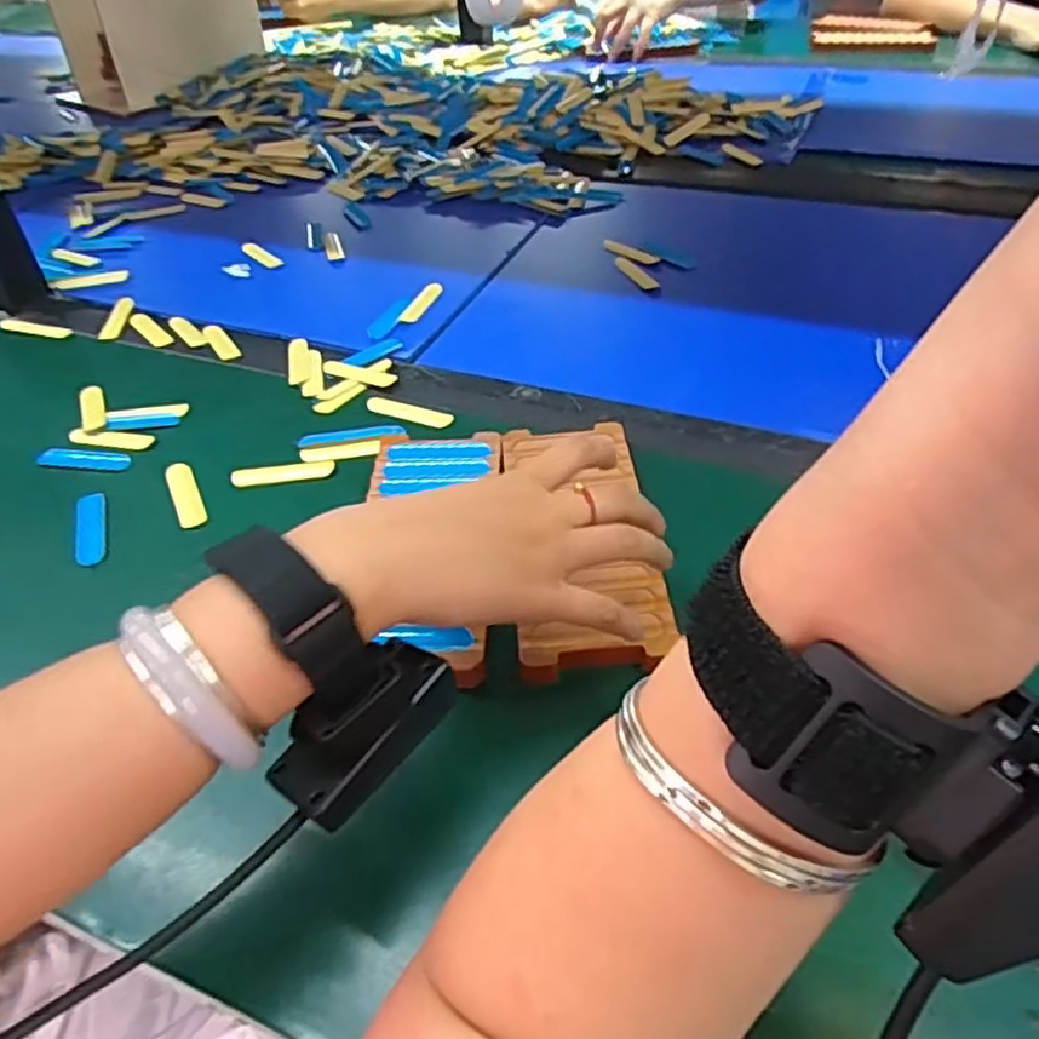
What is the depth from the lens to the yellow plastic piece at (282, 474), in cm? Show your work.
Edges: (230, 480), (335, 469)
Real size parallel to the image plane ≈ 6.5 cm
Apparent size = √((335 - 230)² + (480 - 469)²) = 106 px
Focal length ≈ 780 px
Depth = focal length · real size / apparent size = 780 · 6.5 / 106 = 47.8 cm
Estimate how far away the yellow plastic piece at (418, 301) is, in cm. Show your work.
Edges: (439, 283), (403, 324)
Real size parallel to the image plane ≈ 4.3 cm
Apparent size = √((439 - 403)² + (324 - 283)²) = 55 px
Depth = focal length · real size / apparent size = 780 · 4.3 / 55 = 61.0 cm
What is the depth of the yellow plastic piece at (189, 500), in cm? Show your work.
Edges: (175, 463), (196, 529)
Real size parallel to the image plane ≈ 4.2 cm
Apparent size = √((196 - 175)² + (529 - 463)²) = 69 px
Depth = focal length · real size / apparent size = 780 · 4.2 / 69 = 47.5 cm
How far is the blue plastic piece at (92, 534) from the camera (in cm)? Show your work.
Edges: (91, 494), (90, 567)
Real size parallel to the image plane ≈ 4.2 cm
Apparent size = √((91 - 90)² + (567 - 494)²) = 73 px
Depth = focal length · real size / apparent size = 780 · 4.2 / 73 = 44.9 cm
